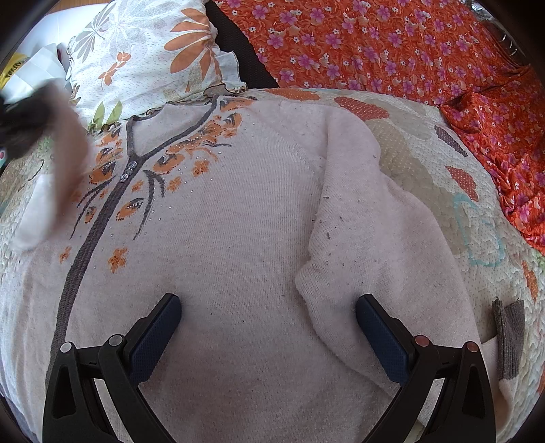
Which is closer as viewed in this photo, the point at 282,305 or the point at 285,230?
the point at 282,305

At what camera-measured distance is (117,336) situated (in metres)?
0.060

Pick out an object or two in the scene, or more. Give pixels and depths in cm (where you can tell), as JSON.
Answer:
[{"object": "pale pink cardigan", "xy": [238, 231], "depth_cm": 12.9}, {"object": "orange flowered cloth", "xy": [391, 44]}, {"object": "white floral pillow", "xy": [146, 61]}, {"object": "quilted bedspread", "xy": [425, 177], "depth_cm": 17.4}]

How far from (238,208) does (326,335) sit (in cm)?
9.6

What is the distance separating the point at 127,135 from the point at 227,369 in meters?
0.326

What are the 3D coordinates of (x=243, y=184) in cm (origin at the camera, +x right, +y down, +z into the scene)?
(-2.0, -3.7, 15.2)

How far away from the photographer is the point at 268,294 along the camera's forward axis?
108mm

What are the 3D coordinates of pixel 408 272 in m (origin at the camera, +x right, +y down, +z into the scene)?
(0.090, 0.025, 0.112)

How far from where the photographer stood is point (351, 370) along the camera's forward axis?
0.083 m

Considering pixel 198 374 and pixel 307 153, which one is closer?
pixel 198 374

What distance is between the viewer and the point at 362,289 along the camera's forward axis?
0.100m

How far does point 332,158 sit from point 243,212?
77 millimetres

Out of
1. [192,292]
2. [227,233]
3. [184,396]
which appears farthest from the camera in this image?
[227,233]

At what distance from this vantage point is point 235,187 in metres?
0.150

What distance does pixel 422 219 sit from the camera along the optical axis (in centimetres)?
13.2

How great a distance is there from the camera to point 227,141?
0.186m

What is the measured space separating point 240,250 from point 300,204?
52mm

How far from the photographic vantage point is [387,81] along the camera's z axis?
0.309 metres
